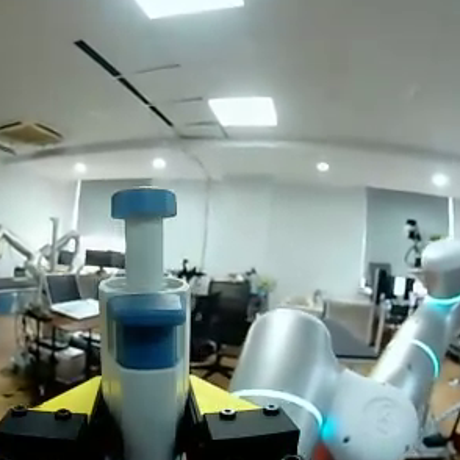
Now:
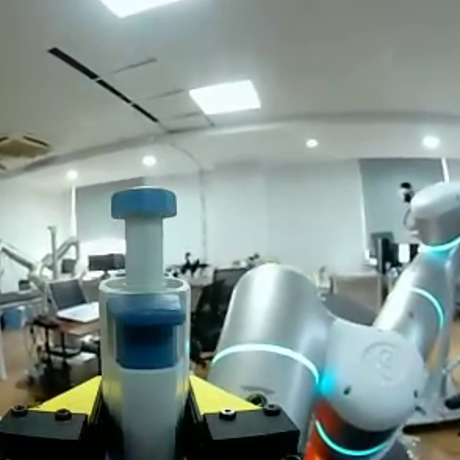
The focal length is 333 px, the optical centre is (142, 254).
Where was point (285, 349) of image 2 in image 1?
[294, 397]
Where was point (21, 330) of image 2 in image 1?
[11, 317]
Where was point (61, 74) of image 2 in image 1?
[83, 67]
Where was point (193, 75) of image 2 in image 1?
[214, 85]
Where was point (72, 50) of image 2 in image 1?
[98, 45]
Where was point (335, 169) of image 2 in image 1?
[342, 195]
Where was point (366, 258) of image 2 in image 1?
[362, 287]
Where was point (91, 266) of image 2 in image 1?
[87, 261]
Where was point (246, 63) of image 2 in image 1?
[268, 80]
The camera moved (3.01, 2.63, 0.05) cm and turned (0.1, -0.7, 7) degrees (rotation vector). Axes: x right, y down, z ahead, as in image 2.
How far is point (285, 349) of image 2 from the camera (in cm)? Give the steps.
Match in image 1: (294, 397)
Lens distortion: too large to triangulate
Depth ≈ 24.4 cm
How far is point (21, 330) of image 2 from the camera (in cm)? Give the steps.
Match in image 1: (11, 317)
Lens distortion: too large to triangulate
Depth ≈ 477.2 cm
